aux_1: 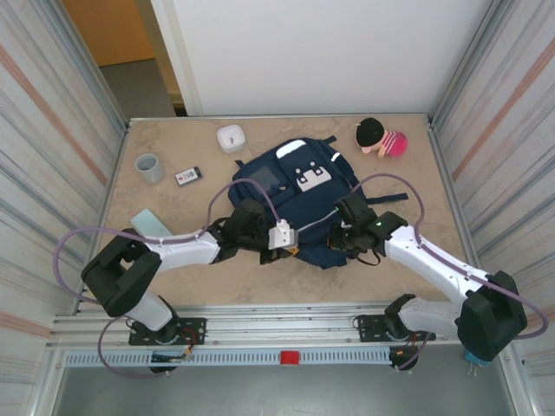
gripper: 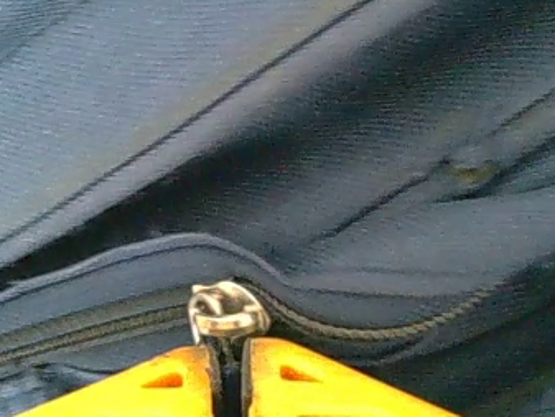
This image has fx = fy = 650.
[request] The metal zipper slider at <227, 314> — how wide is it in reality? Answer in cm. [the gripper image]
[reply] 1.1 cm.
